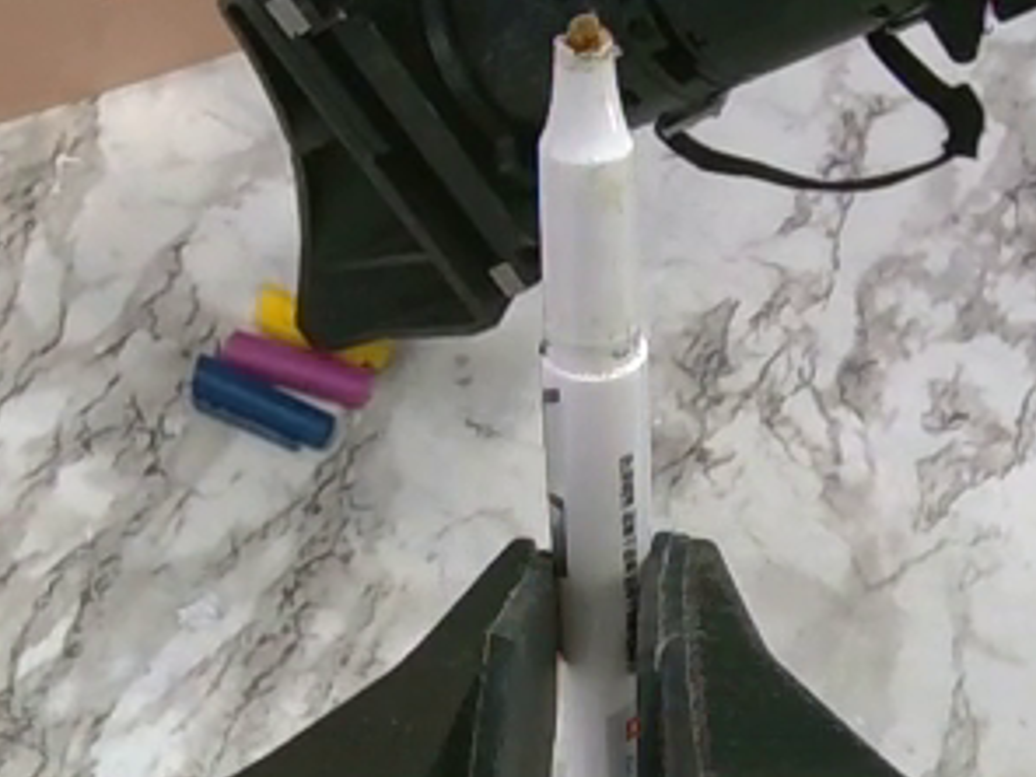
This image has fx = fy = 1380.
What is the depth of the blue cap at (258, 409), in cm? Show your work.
Physical span ≈ 4.1 cm
Edges: (193, 378), (329, 443)
Span in the image = √((329 - 193)² + (443 - 378)²) = 151 px
Distance from the camera = focal length × physical span / span in the image = 1380 × 4.1 / 151 = 37.5 cm
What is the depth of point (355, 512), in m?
0.385
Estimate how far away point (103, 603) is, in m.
0.346
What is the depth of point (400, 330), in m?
0.374
